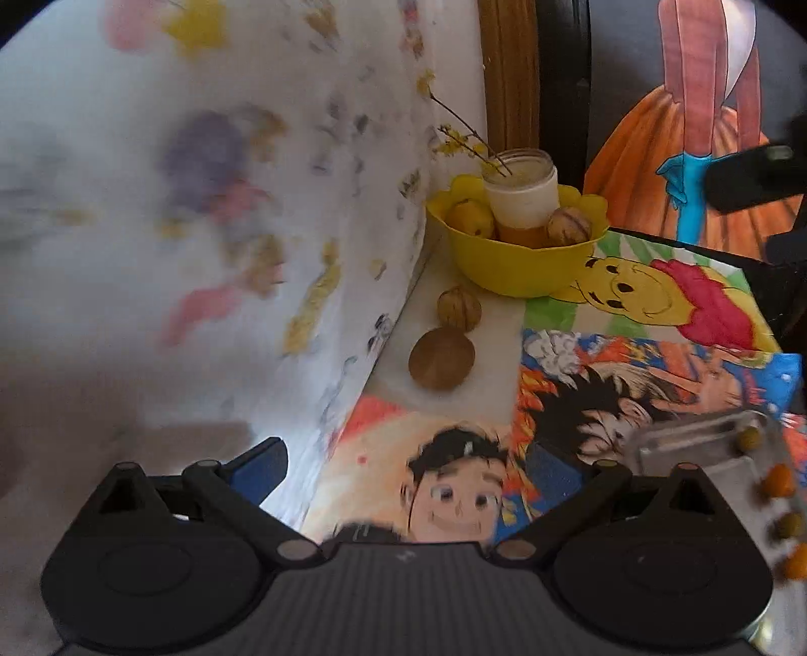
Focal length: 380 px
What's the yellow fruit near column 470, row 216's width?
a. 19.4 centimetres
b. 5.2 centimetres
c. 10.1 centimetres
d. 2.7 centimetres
b

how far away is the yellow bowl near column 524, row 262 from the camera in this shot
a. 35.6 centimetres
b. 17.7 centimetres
a

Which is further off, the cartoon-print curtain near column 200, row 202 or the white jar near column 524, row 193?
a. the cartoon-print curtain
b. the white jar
b

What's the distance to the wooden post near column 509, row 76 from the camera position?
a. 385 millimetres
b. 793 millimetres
a

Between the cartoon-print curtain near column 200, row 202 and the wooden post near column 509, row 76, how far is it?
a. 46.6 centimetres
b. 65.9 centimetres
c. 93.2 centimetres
a

